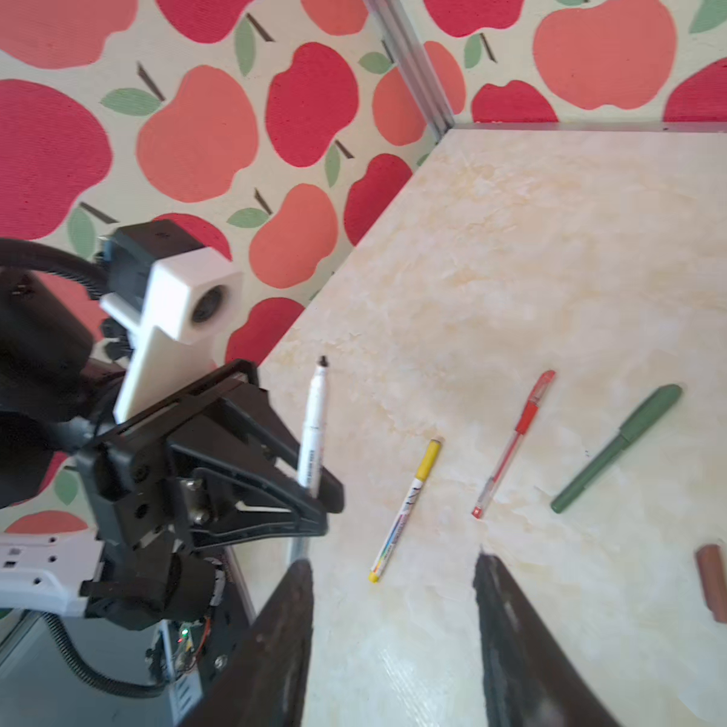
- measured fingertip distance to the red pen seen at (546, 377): 343 mm
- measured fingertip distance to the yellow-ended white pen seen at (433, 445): 339 mm
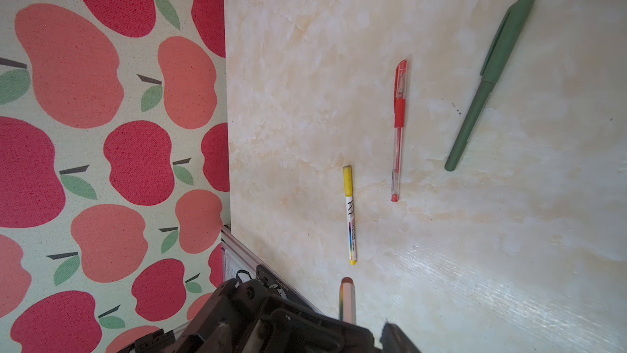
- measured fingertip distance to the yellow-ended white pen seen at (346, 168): 273 mm
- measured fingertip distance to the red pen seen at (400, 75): 279 mm
